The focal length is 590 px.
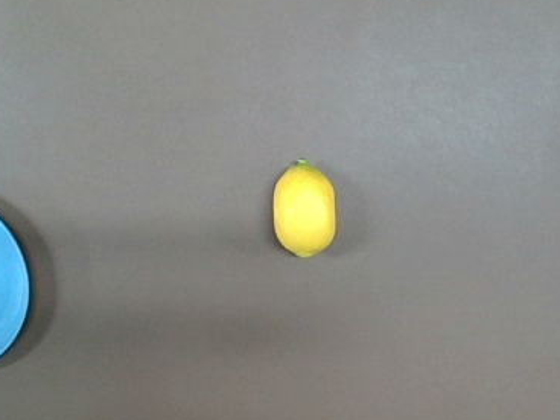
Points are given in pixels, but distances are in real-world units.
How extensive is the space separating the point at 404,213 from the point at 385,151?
65 millimetres

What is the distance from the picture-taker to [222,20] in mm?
593

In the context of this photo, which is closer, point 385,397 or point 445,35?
point 445,35

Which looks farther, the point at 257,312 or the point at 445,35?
the point at 257,312

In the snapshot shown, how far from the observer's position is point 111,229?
0.62 meters

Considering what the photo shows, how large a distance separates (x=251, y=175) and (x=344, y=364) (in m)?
0.22

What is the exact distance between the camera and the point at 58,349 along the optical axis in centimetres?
64.1

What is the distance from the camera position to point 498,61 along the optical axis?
22.40 inches

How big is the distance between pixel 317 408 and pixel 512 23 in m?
0.44

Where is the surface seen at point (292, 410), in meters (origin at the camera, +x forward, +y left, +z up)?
(0.621, -0.014, -0.216)

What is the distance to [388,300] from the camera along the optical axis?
0.60m

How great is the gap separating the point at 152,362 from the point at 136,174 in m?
0.20

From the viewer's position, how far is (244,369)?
622mm

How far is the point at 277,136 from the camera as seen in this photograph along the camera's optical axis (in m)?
0.60

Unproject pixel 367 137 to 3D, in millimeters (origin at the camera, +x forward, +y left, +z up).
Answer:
(588, -88, 71)

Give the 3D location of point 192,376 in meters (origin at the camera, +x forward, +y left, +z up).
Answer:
(0.629, 0.094, -0.180)

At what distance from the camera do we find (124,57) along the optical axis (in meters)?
0.61

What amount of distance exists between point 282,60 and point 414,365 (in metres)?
0.34

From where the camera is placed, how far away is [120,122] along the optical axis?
61.3 centimetres

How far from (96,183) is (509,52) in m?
0.43
